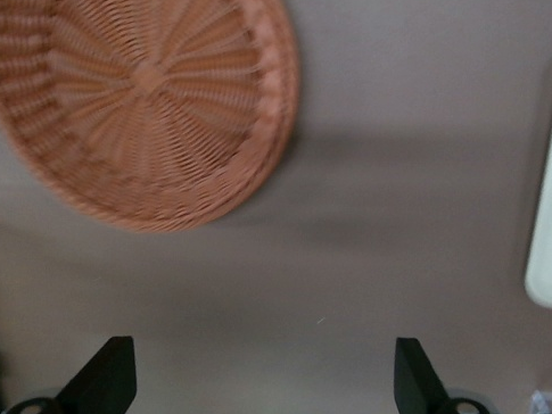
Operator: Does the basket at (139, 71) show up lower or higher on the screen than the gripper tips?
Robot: higher
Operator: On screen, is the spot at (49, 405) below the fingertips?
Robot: yes
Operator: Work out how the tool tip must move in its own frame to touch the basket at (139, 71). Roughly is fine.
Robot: 14 centimeters left, 13 centimeters up, 29 centimeters forward
